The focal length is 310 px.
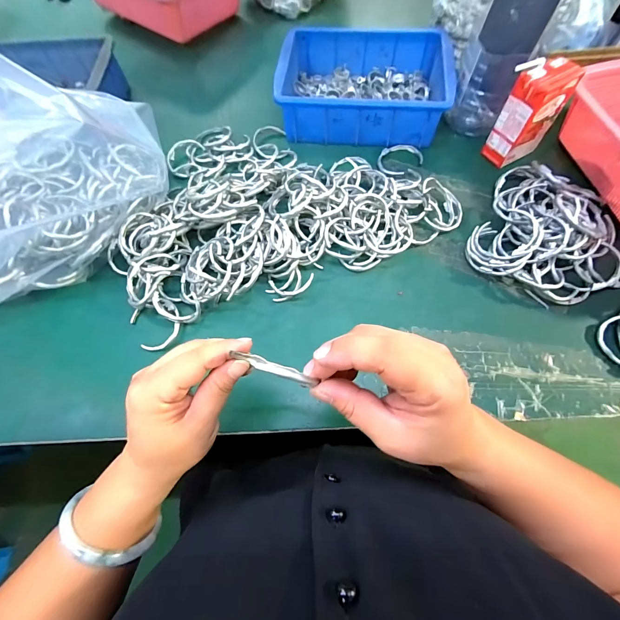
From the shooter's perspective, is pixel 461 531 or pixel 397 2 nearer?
pixel 461 531

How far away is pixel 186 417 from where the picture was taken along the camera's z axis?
0.684 ft

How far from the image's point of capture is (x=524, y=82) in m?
0.366

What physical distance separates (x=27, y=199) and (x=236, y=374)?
324mm

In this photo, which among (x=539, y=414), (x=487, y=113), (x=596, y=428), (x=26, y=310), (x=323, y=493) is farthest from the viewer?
(x=596, y=428)

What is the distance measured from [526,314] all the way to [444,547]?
287 mm

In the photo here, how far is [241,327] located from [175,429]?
0.174 m

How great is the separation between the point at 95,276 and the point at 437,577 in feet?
1.487

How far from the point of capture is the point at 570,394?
12.69 inches

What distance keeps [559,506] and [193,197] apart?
1.463 feet

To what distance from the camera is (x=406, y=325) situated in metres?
0.363

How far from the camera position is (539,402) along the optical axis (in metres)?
0.321

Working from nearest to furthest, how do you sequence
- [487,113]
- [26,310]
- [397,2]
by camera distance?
[26,310], [487,113], [397,2]

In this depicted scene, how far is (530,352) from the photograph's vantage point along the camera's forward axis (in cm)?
34.3

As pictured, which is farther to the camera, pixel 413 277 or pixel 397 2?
pixel 397 2

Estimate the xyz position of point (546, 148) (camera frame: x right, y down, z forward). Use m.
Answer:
(0.346, -0.236, 0.459)

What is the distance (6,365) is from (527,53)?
73.8 centimetres

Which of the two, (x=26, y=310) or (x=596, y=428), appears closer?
(x=26, y=310)

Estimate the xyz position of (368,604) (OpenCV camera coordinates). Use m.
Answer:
(0.027, 0.138, 0.146)

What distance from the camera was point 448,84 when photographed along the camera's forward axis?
42.2 cm

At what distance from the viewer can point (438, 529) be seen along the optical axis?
187 mm

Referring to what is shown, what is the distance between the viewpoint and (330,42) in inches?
19.66

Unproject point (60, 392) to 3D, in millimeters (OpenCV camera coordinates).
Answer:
(-284, 94, 356)
